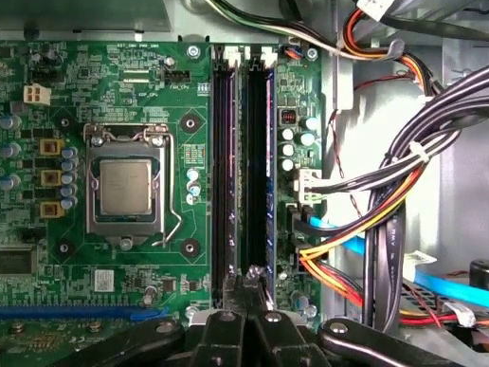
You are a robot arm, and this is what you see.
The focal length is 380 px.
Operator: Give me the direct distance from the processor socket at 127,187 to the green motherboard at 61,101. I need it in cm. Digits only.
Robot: 6.5
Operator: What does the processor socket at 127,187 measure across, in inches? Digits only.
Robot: 1.2
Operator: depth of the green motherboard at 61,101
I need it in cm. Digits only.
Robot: 22.5
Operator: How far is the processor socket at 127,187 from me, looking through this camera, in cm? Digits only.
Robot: 22.0
